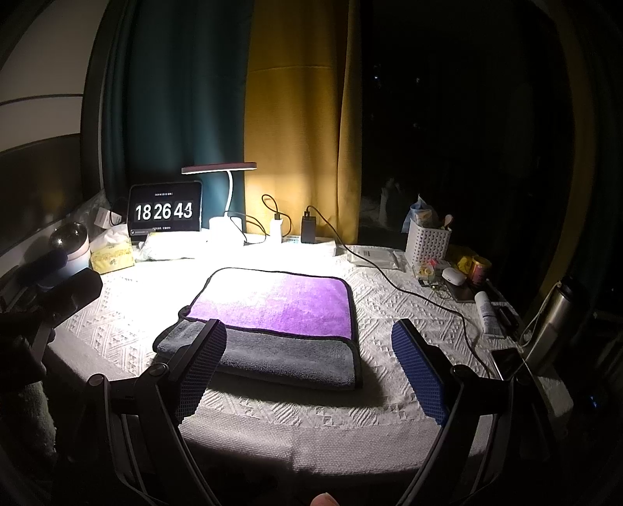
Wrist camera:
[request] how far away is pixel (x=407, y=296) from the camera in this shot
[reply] 47.9 cm
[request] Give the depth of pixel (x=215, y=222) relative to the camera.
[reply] 62.7 cm
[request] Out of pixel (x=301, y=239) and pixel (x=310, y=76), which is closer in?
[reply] pixel (x=310, y=76)
